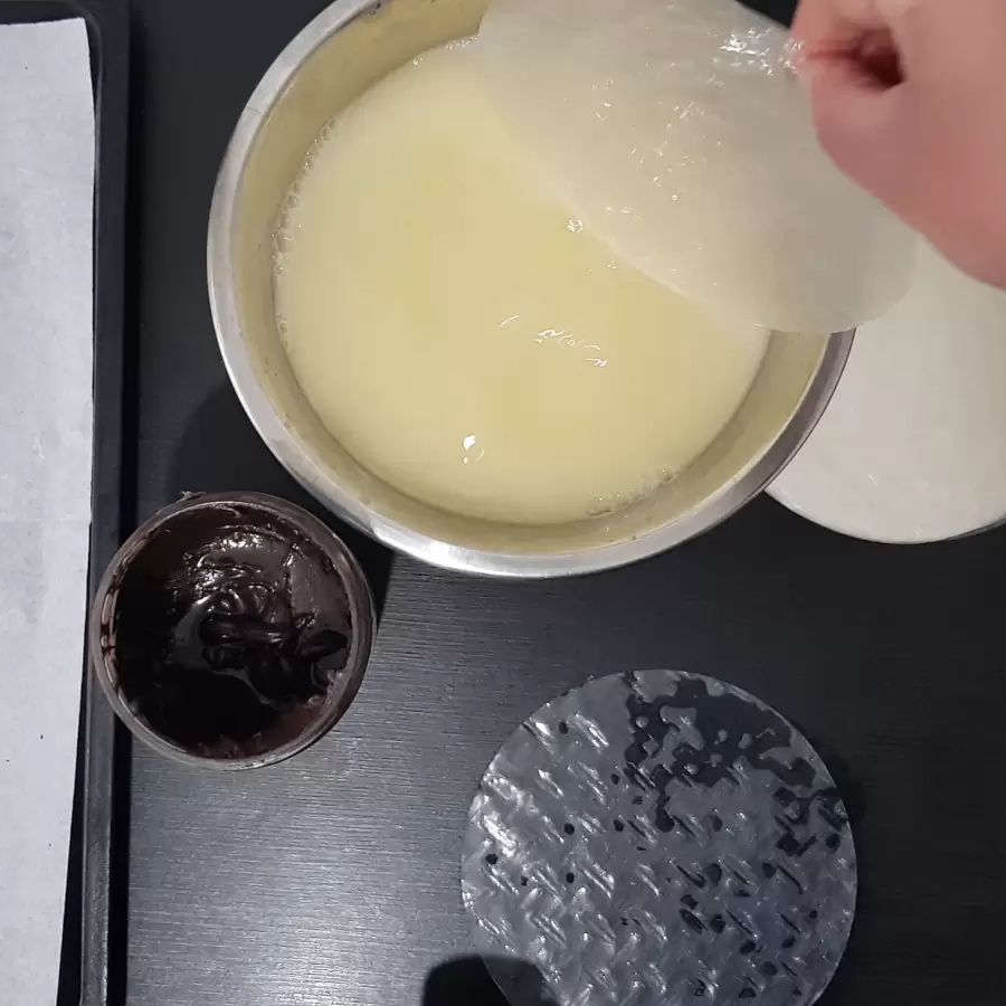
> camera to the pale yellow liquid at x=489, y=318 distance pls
Approx. 43.0 centimetres
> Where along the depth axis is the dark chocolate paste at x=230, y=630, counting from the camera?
Approx. 46.4 centimetres
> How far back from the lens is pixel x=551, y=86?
Approx. 42.3 centimetres
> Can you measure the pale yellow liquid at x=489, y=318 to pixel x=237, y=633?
Approx. 14.0 centimetres
